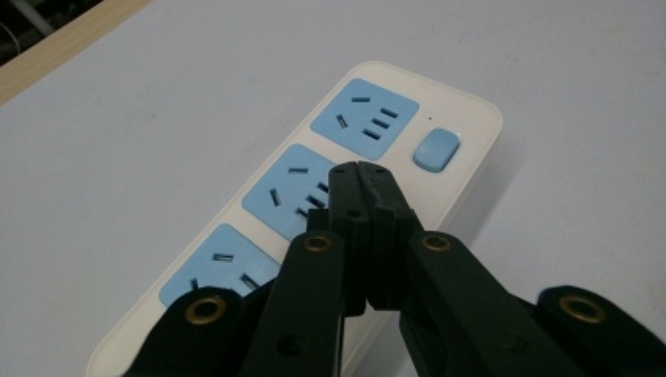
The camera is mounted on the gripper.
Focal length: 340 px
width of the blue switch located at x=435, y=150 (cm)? Somewhere near 1.2 cm.
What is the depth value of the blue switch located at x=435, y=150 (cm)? About 12.7 cm from the camera.
